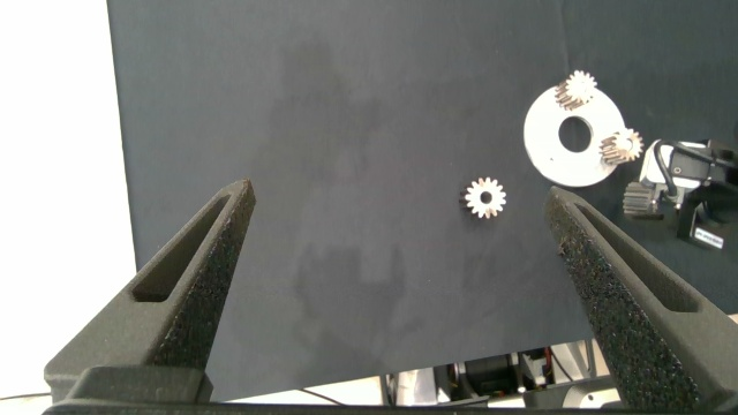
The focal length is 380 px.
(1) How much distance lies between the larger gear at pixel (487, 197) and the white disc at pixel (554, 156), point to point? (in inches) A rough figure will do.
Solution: 5
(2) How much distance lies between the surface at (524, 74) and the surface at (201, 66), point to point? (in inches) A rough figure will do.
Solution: 17
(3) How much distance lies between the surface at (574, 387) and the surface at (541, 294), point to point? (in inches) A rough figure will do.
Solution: 6
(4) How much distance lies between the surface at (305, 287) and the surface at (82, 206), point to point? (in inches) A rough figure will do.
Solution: 11
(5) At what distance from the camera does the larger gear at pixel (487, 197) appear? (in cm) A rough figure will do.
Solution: 47
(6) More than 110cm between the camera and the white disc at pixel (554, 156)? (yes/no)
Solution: No.
